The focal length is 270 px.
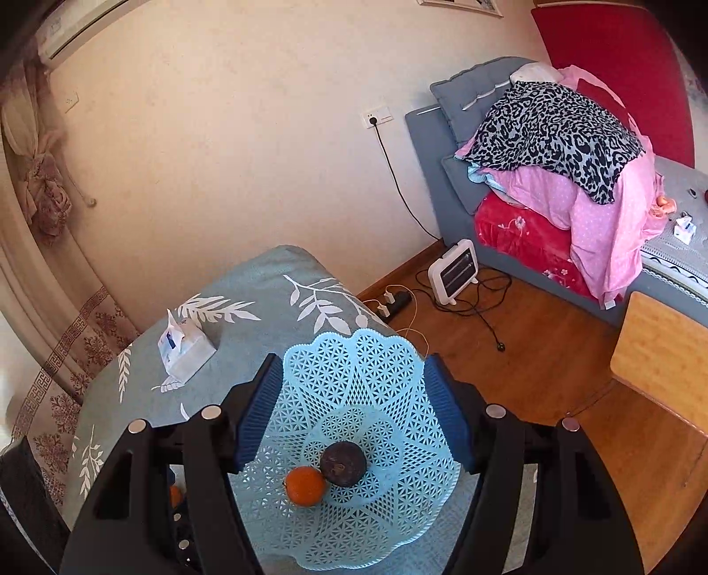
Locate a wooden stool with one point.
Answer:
(664, 354)

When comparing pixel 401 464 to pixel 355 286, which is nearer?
pixel 401 464

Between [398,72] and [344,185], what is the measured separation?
0.735m

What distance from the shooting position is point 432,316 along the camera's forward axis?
4.186ft

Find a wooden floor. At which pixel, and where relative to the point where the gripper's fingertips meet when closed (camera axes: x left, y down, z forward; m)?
[553, 363], offset (-0.793, 0.249, 0.691)

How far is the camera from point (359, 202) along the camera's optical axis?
4.297 feet

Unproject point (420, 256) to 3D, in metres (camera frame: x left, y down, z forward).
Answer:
(-0.422, -0.206, 1.603)

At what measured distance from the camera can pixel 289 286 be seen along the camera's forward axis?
0.484 metres

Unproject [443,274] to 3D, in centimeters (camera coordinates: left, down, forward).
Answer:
(-43.0, -7.2, 121.2)

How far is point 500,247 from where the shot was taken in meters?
1.178

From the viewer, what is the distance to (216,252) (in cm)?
108.5

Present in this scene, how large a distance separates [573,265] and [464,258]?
21.64 inches

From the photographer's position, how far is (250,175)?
1036mm

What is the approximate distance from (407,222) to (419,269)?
29.2 cm

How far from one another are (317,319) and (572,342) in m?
1.074

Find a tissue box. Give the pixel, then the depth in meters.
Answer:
[184,350], 0.375 meters

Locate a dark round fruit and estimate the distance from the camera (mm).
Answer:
(343,465), 187 mm

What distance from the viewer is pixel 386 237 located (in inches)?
57.48

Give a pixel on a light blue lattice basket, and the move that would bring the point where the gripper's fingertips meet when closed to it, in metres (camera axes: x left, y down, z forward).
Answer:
(363, 367), offset (-0.011, 0.038, 0.127)

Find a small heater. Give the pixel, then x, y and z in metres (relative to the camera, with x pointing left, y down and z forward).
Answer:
[454, 270], at (-0.494, -0.096, 1.237)

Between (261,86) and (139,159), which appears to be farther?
(261,86)

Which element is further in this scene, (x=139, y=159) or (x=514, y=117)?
(x=514, y=117)

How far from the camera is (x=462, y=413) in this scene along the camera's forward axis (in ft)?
0.250
